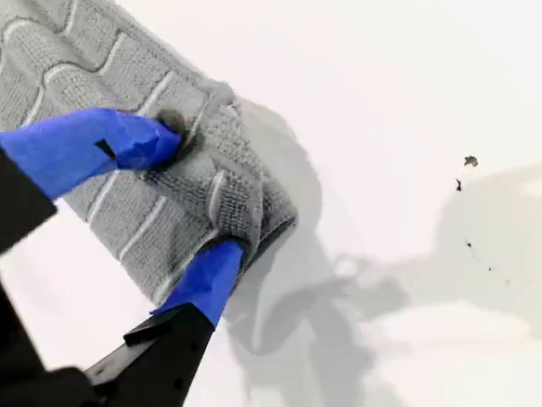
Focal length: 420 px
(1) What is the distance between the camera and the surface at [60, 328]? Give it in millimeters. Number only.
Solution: 224
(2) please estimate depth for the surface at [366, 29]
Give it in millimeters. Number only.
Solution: 142
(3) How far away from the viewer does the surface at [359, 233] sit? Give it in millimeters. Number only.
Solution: 163
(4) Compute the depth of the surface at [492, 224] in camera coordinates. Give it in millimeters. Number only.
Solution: 145
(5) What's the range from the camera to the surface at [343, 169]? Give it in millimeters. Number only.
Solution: 159
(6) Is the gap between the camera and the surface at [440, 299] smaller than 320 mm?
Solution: Yep.
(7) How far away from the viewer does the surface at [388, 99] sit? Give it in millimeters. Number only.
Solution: 146
